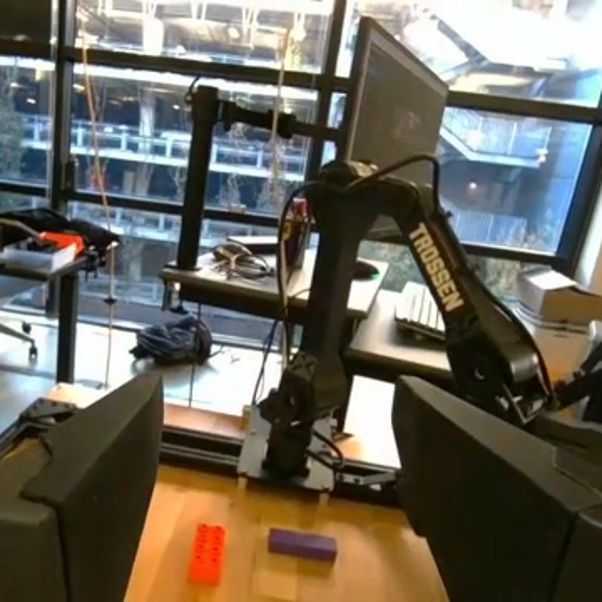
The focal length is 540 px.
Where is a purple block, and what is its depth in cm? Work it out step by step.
Pixel: (313, 545)
Endpoints: (268, 539), (337, 550)
Size in the image = sqrt((337 - 268)^2 + (550 - 539)^2) = 70 px
True size: about 7.6 cm
Depth = focal length * true size / size in the image = 540 * 7.6 / 70 = 58.6 cm
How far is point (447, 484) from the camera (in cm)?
8.3
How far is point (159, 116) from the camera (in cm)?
337.1
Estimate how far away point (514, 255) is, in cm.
329.3
